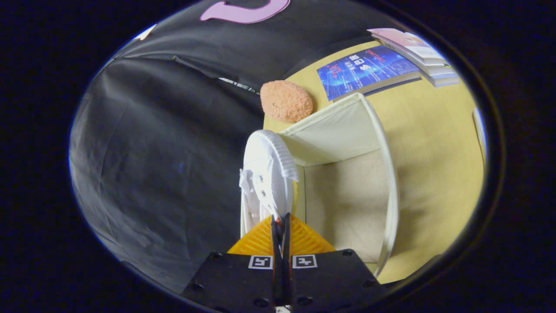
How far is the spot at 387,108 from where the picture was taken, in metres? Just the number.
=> 0.217
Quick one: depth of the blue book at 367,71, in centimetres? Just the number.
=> 22.0
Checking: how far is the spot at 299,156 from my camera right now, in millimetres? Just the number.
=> 271
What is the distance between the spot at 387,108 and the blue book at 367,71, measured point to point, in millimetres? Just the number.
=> 114
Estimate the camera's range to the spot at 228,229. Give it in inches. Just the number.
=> 19.4
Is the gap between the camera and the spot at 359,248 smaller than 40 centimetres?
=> yes
